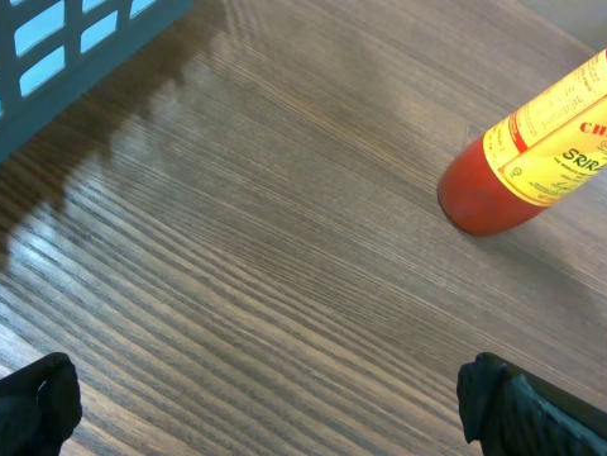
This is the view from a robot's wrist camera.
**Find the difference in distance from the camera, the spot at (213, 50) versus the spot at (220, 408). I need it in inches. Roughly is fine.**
The distance from the camera to the spot at (213, 50) exceeds that to the spot at (220, 408) by 4 inches.

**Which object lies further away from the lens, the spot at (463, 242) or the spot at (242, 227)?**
Ranking the spot at (463, 242) and the spot at (242, 227) by depth, the farther comes out as the spot at (463, 242).

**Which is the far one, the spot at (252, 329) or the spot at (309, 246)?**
Of the two, the spot at (252, 329) and the spot at (309, 246), the farther is the spot at (309, 246).

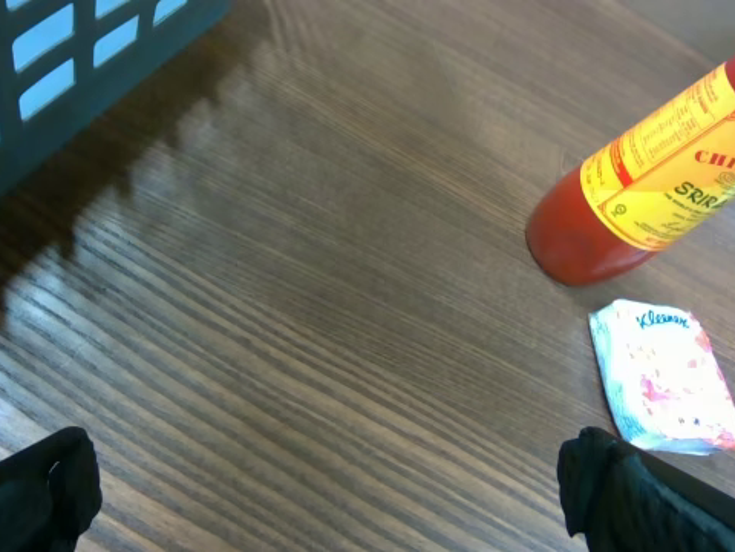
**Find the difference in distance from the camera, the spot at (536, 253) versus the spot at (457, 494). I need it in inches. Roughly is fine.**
The distance from the camera to the spot at (536, 253) exceeds that to the spot at (457, 494) by 3 inches.

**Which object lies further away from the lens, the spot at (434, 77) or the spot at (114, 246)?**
Ranking the spot at (434, 77) and the spot at (114, 246) by depth, the farther comes out as the spot at (434, 77).

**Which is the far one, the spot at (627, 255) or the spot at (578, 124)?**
Of the two, the spot at (627, 255) and the spot at (578, 124), the farther is the spot at (578, 124).

